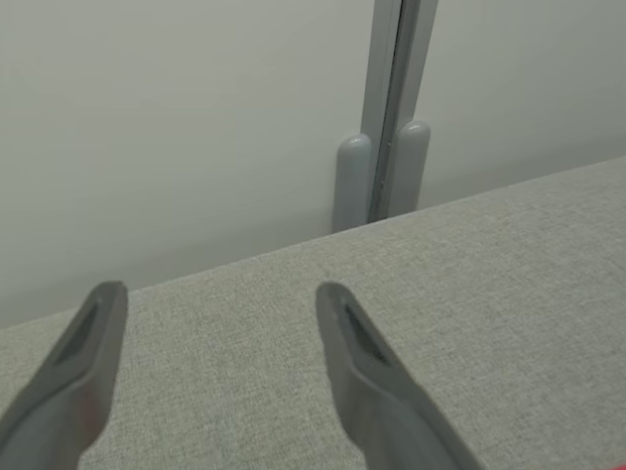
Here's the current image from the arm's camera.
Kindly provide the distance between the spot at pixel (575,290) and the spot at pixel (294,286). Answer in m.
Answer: About 0.129 meters, straight-line.
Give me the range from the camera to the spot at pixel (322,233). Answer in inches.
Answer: It's about 24.1 inches away.
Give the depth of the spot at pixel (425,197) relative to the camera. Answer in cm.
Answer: About 64.7 centimeters from the camera.
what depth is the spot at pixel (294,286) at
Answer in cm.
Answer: Maybe 25.5 centimeters.
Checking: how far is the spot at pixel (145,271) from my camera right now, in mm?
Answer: 553 millimeters or so.
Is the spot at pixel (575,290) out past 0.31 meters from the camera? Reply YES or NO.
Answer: NO.
